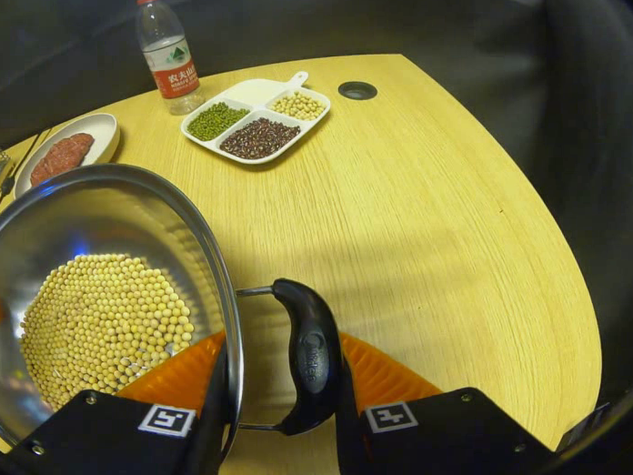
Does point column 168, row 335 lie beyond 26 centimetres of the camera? No.
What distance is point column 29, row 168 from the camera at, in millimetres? Roughly 283 millimetres.
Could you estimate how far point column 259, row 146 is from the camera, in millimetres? Close to 284 millimetres.
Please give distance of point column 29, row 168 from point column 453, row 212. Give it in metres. Straight line: 0.594 metres.
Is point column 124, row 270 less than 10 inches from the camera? Yes.
